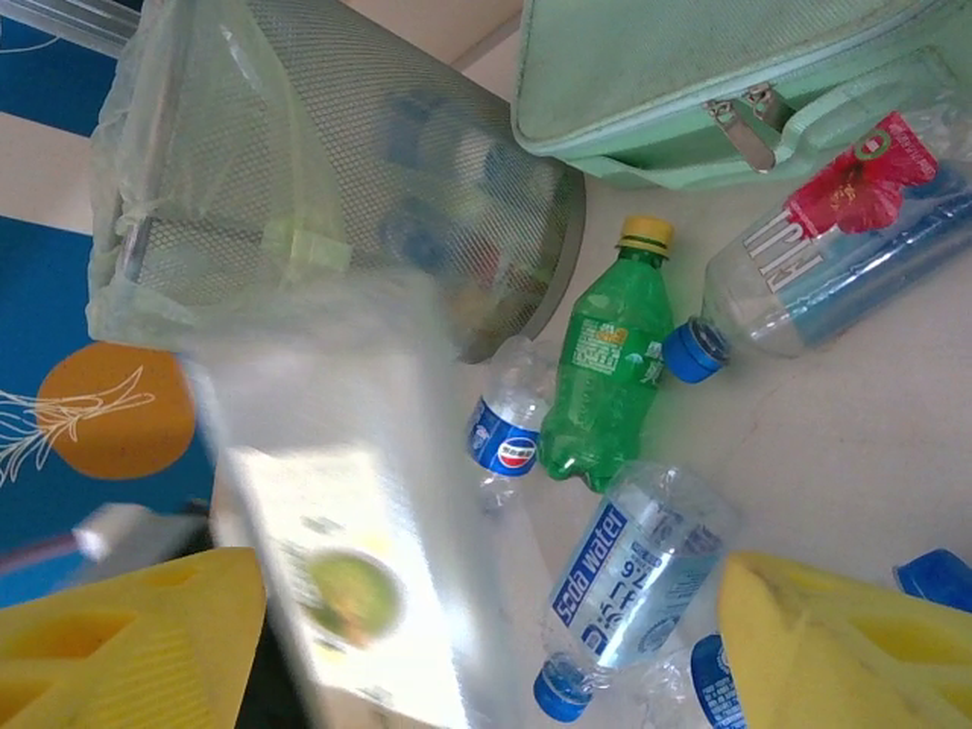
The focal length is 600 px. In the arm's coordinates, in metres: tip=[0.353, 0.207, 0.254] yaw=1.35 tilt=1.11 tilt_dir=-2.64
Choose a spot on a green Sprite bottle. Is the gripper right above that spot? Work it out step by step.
Green Sprite bottle: pixel (609, 371)
Spot straight below the gripper: (956, 553)
Error right in the picture ≈ -0.138 m
Error up in the picture ≈ 0.093 m
Picture right, in the arm's axes = (cos(yaw), sin(yaw)) = (cos(1.35), sin(1.35)) = (0.219, 0.976)
Picture up, in the arm's axes = (-sin(yaw), cos(yaw)) = (-0.976, 0.219)
Move = error right × picture right + error up × picture up = -0.138 × (0.219, 0.976) + 0.093 × (-0.976, 0.219) = (-0.121, -0.114) m
Goal = tip + move = (0.353, 0.207) + (-0.121, -0.114) = (0.232, 0.093) m
Distance to move = √((-0.121)² + (-0.114)²) = 0.166 m
Lined up (within 0.02 m)? 0.166 ≥ 0.02, so no
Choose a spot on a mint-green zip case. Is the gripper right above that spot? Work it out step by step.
Mint-green zip case: pixel (684, 94)
Spot straight below the gripper: (956, 553)
Error right in the picture ≈ -0.050 m
Error up in the picture ≈ 0.198 m
Picture right, in the arm's axes = (cos(yaw), sin(yaw)) = (cos(1.35), sin(1.35)) = (0.219, 0.976)
Picture up, in the arm's axes = (-sin(yaw), cos(yaw)) = (-0.976, 0.219)
Move = error right × picture right + error up × picture up = -0.050 × (0.219, 0.976) + 0.198 × (-0.976, 0.219) = (-0.204, -0.005) m
Goal = tip + move = (0.353, 0.207) + (-0.204, -0.005) = (0.149, 0.202) m
Distance to move = √((-0.204)² + (-0.005)²) = 0.204 m
Lined up (within 0.02 m)? 0.204 ≥ 0.02, so no
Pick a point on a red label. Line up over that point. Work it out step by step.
Red label: pixel (852, 196)
Spot straight below the gripper: (956, 553)
Error right in the picture ≈ -0.002 m
Error up in the picture ≈ 0.137 m
Picture right, in the arm's axes = (cos(yaw), sin(yaw)) = (cos(1.35), sin(1.35)) = (0.219, 0.976)
Picture up, in the arm's axes = (-sin(yaw), cos(yaw)) = (-0.976, 0.219)
Move = error right × picture right + error up × picture up = -0.002 × (0.219, 0.976) + 0.137 × (-0.976, 0.219) = (-0.134, 0.028) m
Goal = tip + move = (0.353, 0.207) + (-0.134, 0.028) = (0.219, 0.235) m
Distance to move = √((-0.134)² + 0.028²) = 0.137 m
Lined up to begin with (within 0.02 m)? 0.137 ≥ 0.02, so no
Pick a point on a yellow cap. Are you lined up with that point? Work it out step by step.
Yellow cap: pixel (649, 234)
Spot straight below the gripper: (956, 553)
Error right in the picture ≈ -0.112 m
Error up in the picture ≈ 0.171 m
Picture right, in the arm's axes = (cos(yaw), sin(yaw)) = (cos(1.35), sin(1.35)) = (0.219, 0.976)
Picture up, in the arm's axes = (-sin(yaw), cos(yaw)) = (-0.976, 0.219)
Move = error right × picture right + error up × picture up = -0.112 × (0.219, 0.976) + 0.171 × (-0.976, 0.219) = (-0.191, -0.072) m
Goal = tip + move = (0.353, 0.207) + (-0.191, -0.072) = (0.162, 0.135) m
Distance to move = √((-0.191)² + (-0.072)²) = 0.204 m
Lined up (within 0.02 m)? 0.204 ≥ 0.02, so no
